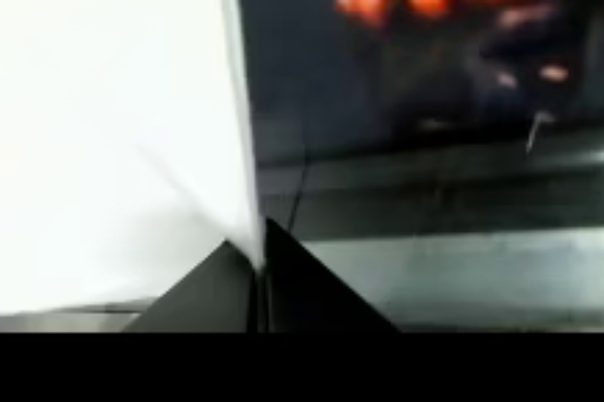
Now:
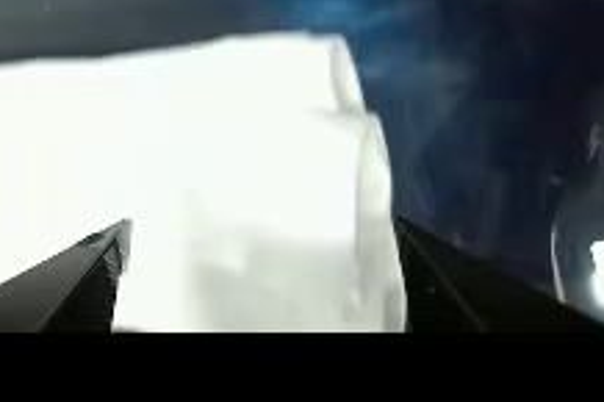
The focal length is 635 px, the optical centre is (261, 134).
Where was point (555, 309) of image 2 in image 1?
on the gripper
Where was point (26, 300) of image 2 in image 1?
on the gripper
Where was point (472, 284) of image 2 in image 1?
on the gripper
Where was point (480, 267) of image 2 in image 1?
on the gripper
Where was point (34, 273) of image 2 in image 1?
on the gripper
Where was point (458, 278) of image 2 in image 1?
on the gripper
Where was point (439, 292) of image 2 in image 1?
on the gripper
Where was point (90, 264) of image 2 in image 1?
on the gripper
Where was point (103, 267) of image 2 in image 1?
on the gripper
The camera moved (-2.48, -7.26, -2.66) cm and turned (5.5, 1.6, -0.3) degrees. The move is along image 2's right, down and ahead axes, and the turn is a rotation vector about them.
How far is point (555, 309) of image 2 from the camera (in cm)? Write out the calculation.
Same point in image 1: it moves with the camera, so can't triangulate
Depth by eye: about 13.3 cm
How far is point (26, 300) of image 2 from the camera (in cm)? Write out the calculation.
Same point in image 1: it moves with the camera, so can't triangulate
Depth by eye: about 13.9 cm
